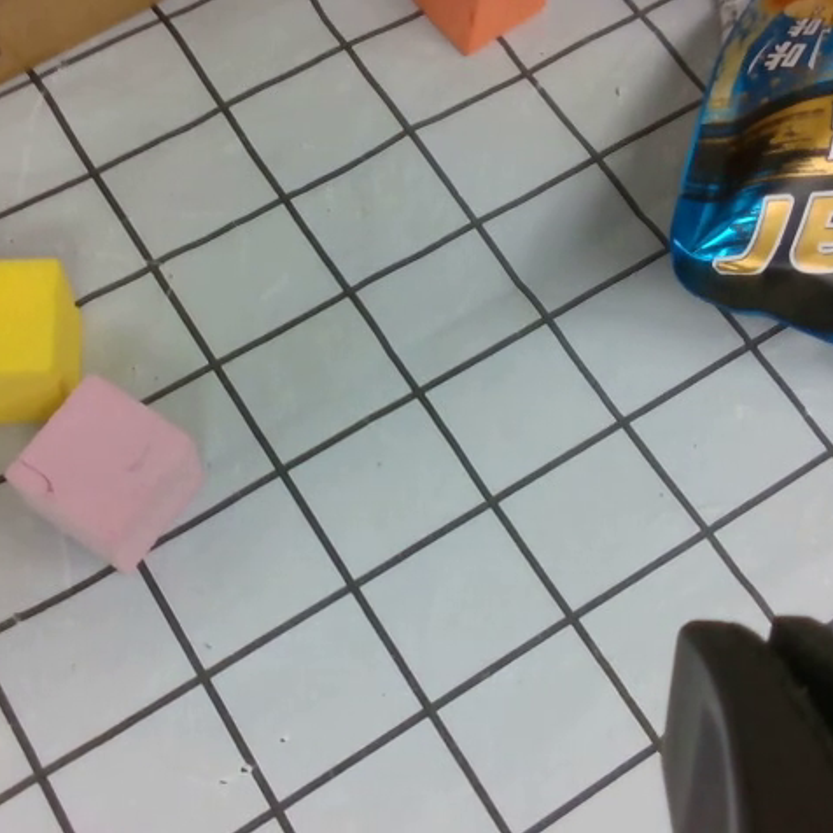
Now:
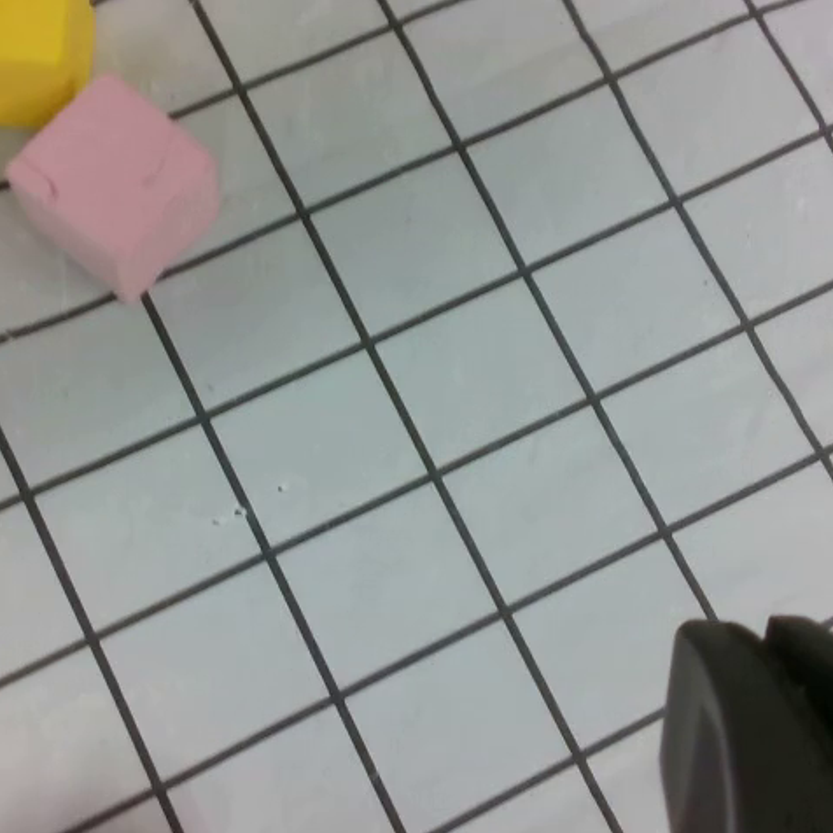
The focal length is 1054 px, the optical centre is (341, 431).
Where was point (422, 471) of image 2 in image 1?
[417, 707]
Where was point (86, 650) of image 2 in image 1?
out of view
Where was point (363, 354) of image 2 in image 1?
[349, 597]
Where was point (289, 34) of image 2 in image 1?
[255, 311]
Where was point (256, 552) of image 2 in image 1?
[264, 809]
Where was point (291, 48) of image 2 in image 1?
[257, 323]
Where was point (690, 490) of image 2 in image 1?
hidden
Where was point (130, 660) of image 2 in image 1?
out of view
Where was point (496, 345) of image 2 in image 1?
[474, 575]
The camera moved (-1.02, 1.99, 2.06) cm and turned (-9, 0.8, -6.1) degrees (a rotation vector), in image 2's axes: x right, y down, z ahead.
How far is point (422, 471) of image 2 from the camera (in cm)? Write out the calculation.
In image 1: (417, 707)
Lens distortion: small
Without the rotation = (417, 707) rotated by (9, -0.8, 6.1) degrees = (380, 541)
Disparity in y = 541 - 471 = 70 px
Pixels from centre = 541 - 431 = 110 px
Depth = (focal length * move down - pixels from centre * move ahead) / disparity = (1054 * 1.99 - 110 * 2.06) / 70 = (2097.46 - 226.6) / 70 = 1870.86 / 70 = 26.7 cm
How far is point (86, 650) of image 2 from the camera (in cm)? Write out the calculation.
In image 1: out of view, so can't triangulate
Depth ≈ 26.3 cm
